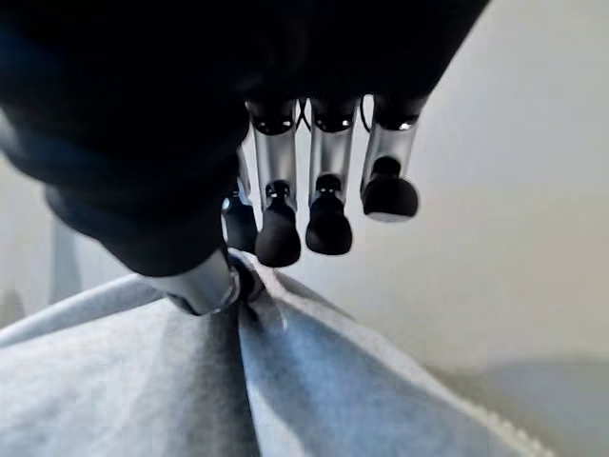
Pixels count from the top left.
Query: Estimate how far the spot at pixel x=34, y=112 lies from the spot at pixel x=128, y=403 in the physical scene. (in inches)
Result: 4.3 inches.
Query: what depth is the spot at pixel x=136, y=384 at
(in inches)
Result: 4.7 inches.
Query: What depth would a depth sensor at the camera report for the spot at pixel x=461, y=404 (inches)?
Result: 4.6 inches.
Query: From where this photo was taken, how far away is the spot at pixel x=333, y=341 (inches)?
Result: 4.8 inches.
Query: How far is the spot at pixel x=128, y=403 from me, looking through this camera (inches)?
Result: 4.6 inches.
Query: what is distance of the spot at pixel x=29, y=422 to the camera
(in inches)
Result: 4.6 inches.
